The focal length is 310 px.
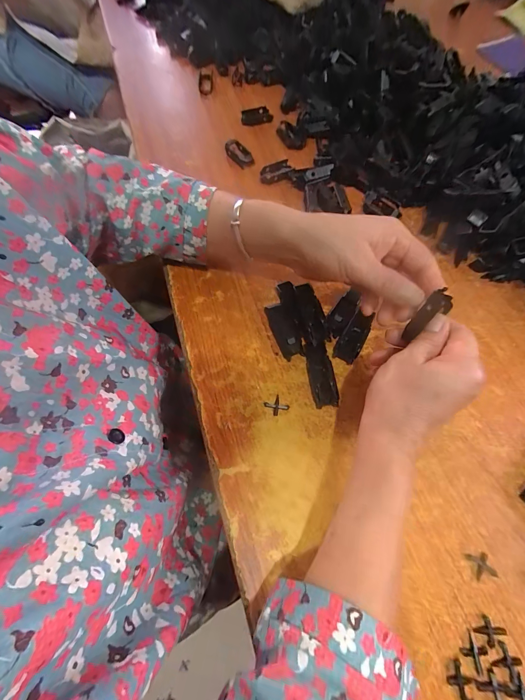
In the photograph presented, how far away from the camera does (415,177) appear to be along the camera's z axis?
395 mm

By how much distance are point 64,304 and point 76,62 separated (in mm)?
962

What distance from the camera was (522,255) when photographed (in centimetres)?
34.2

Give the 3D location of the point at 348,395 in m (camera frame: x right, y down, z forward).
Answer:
(0.085, 0.046, 0.309)

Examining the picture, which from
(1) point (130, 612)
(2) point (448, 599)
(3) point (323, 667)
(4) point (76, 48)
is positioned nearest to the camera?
(3) point (323, 667)

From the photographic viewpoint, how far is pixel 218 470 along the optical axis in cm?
27.7

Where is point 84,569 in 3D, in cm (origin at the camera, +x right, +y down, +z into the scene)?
(-9.6, 11.8, 16.8)

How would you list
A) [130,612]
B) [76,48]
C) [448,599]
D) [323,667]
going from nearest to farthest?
[323,667]
[130,612]
[448,599]
[76,48]

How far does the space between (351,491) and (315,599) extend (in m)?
0.066

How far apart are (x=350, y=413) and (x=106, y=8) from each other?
0.973 metres

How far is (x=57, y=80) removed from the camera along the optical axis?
0.834 metres

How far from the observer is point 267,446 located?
28.8 cm

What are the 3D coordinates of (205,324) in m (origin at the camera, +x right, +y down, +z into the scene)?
(-0.062, -0.028, 0.340)

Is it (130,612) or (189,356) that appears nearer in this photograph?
(130,612)

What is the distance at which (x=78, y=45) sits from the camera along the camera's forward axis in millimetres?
792

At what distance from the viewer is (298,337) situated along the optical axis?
1.044 ft

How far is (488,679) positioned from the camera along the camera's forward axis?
22.1cm

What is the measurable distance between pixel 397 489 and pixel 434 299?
0.486 ft

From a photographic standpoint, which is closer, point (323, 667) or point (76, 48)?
point (323, 667)

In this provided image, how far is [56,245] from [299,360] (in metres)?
0.231

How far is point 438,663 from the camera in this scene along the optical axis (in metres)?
0.226

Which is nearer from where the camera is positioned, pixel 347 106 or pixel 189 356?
pixel 189 356

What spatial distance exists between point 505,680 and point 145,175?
1.641 ft
